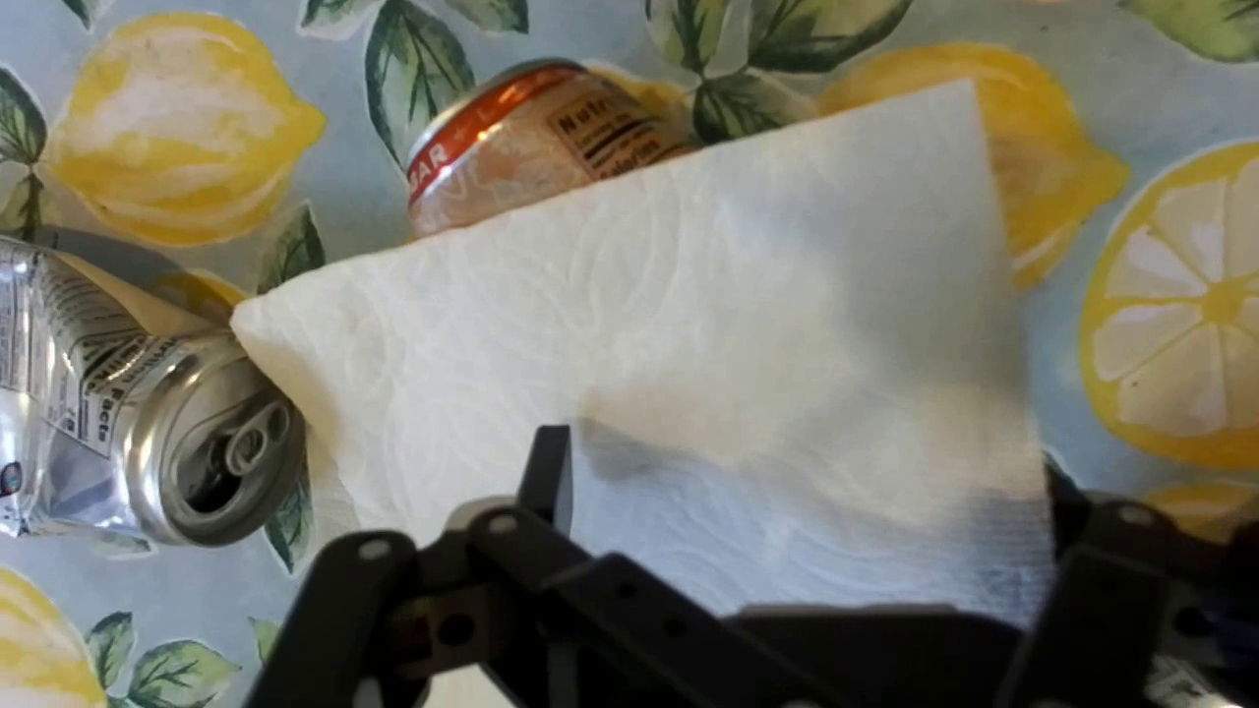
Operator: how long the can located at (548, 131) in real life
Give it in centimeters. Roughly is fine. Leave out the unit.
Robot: 5
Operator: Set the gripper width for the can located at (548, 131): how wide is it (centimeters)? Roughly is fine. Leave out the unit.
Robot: 3
